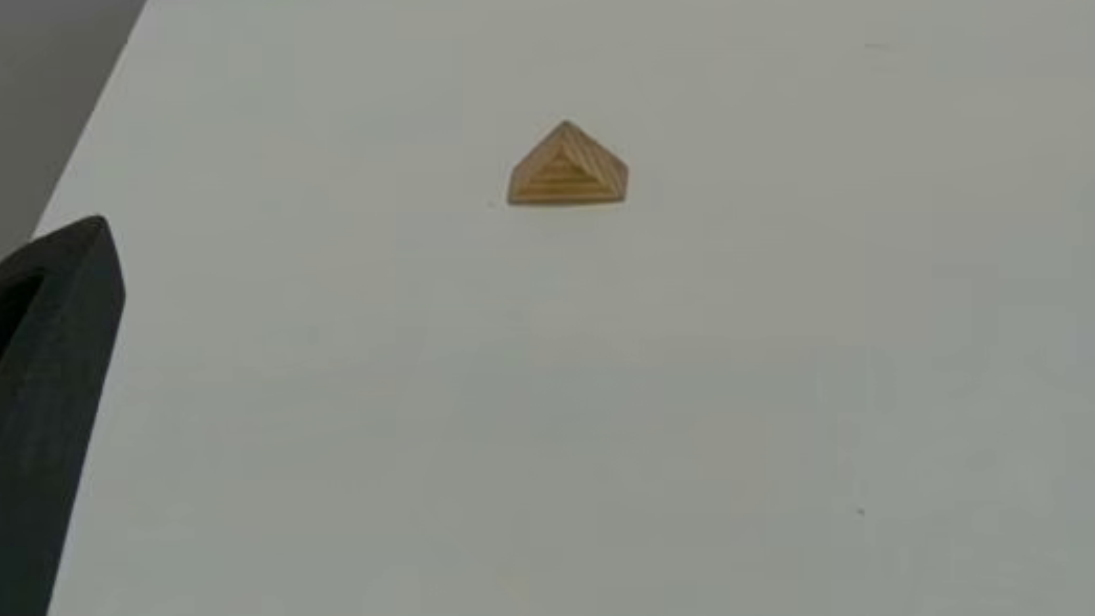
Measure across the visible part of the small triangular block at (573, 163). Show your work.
Real size ≈ 4.1 cm
Edges: (520, 163), (622, 163)
Apparent size = 622 - 520 = 102 px
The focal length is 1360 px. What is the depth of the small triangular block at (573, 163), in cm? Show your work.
Distance from the camera = focal length × real size / apparent size = 1360 × 4.1 / 102 = 54.7 cm
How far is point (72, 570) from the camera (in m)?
0.419
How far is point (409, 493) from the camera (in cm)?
43.2
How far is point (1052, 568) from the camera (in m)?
0.388
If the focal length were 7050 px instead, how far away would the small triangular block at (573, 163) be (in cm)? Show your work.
Distance from the camera = focal length × real size / apparent size = 7050 × 4.1 / 102 = 283.4 cm
